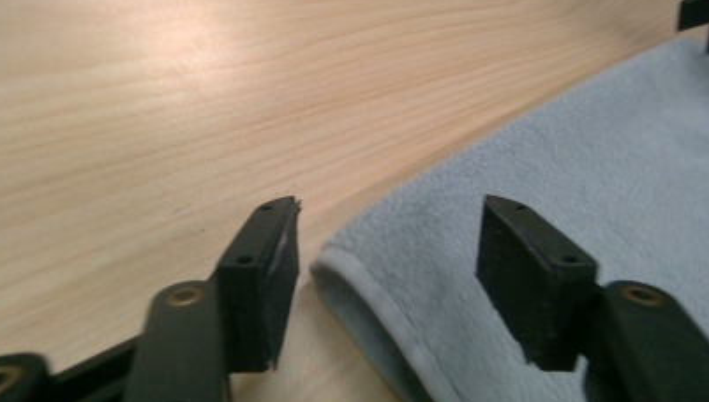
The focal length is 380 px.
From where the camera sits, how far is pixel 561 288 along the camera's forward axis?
6.9 cm

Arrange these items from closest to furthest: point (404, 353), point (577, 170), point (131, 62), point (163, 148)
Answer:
point (404, 353) → point (163, 148) → point (131, 62) → point (577, 170)

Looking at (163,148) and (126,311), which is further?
(163,148)

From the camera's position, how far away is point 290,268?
92 millimetres

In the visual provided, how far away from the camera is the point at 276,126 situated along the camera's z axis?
6.49 inches

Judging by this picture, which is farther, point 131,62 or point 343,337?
point 131,62

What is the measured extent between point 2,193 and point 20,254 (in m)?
0.024

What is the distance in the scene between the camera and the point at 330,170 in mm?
159

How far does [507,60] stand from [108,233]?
245 mm

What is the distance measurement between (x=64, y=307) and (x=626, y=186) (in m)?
0.246

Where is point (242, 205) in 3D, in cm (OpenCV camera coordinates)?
(-4.1, 0.2, 13.9)

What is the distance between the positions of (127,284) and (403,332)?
82mm

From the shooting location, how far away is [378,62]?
211mm

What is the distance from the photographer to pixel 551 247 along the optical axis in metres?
0.076

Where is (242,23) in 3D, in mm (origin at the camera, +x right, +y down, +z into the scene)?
(-59, -93, 199)

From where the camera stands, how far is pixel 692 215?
201 mm

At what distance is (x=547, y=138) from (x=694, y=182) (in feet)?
0.327

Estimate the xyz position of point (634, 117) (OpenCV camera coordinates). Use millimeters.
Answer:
(175, -53, 239)

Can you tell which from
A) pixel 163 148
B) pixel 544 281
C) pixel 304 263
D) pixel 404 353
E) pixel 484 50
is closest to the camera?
pixel 544 281

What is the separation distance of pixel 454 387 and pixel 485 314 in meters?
0.028

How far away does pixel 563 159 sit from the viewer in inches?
7.68

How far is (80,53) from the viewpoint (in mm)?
159

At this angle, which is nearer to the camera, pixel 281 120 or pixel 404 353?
pixel 404 353
